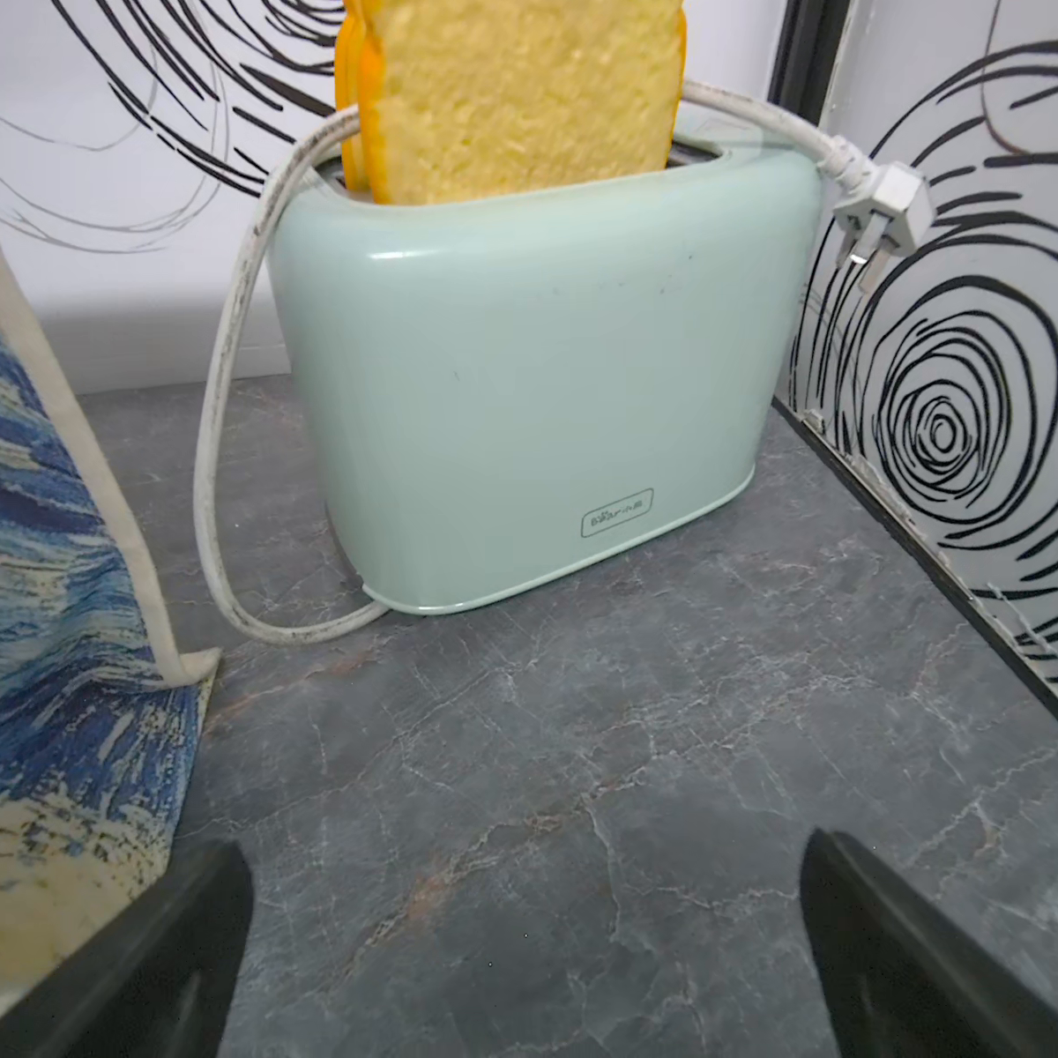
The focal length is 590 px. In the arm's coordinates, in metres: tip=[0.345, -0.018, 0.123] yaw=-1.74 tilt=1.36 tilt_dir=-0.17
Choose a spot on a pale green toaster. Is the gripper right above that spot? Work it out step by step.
Pale green toaster: at (538, 346)
Spot straight below the gripper: (535, 1057)
Offset right in the image ~ 0.003 m
Offset up in the image ~ 0.152 m
Image right, in the arm's axes = (cos(yaw), sin(yaw)) = (cos(-1.74), sin(-1.74)) = (-0.168, -0.986)
Image up, in the arm's axes = (-sin(yaw), cos(yaw)) = (0.986, -0.168)
Move = offset right * image right + offset up * image up = 0.003 * (-0.168, -0.986) + 0.152 * (0.986, -0.168) = (0.149, -0.028) m
Goal = tip + move = (0.345, -0.018) + (0.149, -0.028) = (0.494, -0.046) m
Length of the move = sqrt(0.149**2 + (-0.028)**2) = 0.152 m
Lined up (within 0.02 m)? 0.152 >= 0.02, so no
